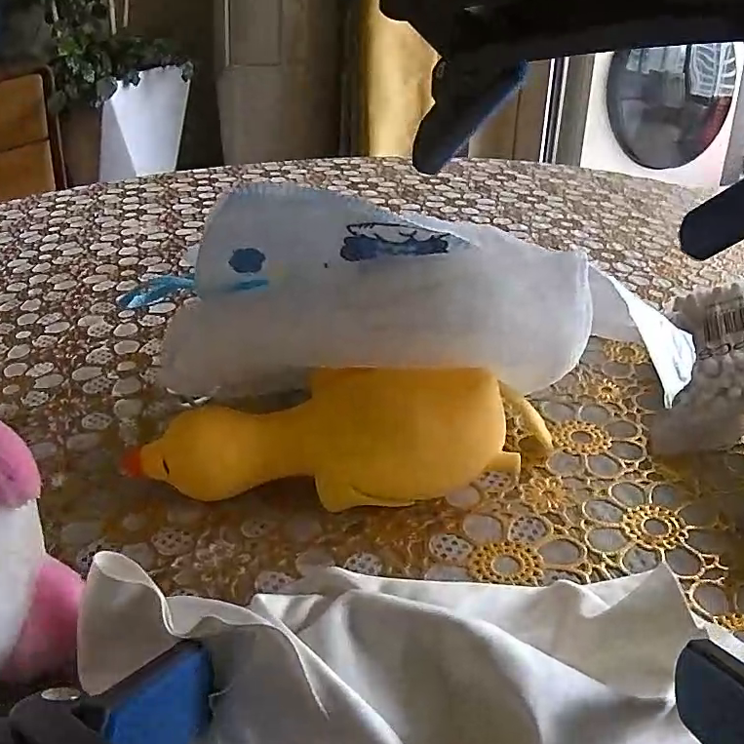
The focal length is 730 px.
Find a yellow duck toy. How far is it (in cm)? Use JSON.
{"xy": [381, 437], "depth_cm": 19.7}
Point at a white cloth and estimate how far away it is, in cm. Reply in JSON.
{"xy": [381, 715], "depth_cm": 13.7}
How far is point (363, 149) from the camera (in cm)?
135.9
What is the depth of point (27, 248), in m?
0.350
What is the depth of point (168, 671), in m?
0.114
